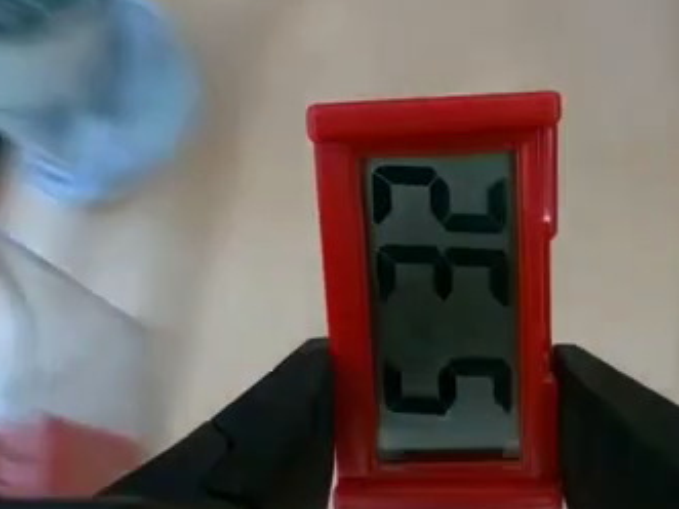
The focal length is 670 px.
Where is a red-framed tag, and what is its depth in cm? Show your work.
Position in the image: (437, 167)
Opposite edges: (327, 306), (549, 303)
Apparent size = √((549 − 327)² + (306 − 303)²) = 222 px
Physical size ≈ 3.2 cm
Depth = focal length × physical size ÷ apparent size = 670 × 3.2 ÷ 222 = 9.7 cm
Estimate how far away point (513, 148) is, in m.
0.091
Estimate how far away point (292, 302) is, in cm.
32.7
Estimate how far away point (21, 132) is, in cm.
40.4
